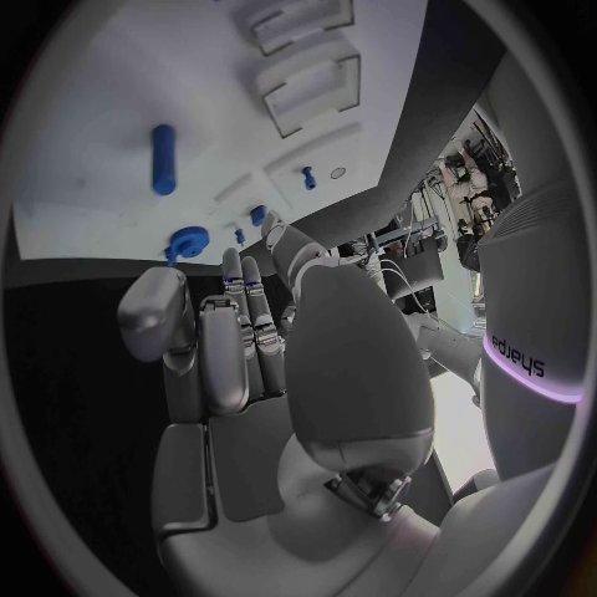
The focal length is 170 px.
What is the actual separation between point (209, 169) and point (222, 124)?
0.045 meters

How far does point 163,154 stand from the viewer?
6.7cm

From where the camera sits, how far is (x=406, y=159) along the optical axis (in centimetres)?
21.2

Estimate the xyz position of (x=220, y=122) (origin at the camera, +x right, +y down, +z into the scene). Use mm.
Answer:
(-55, -107, 94)

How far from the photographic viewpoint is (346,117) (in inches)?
4.77

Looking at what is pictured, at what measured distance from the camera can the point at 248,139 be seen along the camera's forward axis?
12.0cm

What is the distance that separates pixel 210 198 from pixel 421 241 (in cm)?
159.6

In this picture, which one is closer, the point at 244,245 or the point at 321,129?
the point at 321,129

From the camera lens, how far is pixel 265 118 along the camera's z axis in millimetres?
106

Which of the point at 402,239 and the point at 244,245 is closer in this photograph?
the point at 244,245

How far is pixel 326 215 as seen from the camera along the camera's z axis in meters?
0.359

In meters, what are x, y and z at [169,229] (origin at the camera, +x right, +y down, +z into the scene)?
(-0.164, -0.072, 0.179)

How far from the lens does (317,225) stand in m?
0.404

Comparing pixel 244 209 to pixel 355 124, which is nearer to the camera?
pixel 355 124

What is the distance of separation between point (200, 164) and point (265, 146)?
0.204 ft

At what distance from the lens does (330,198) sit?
275 mm

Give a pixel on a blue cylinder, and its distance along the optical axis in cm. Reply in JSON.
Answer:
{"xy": [164, 157], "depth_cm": 6.7}

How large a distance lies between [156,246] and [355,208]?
16.02 inches
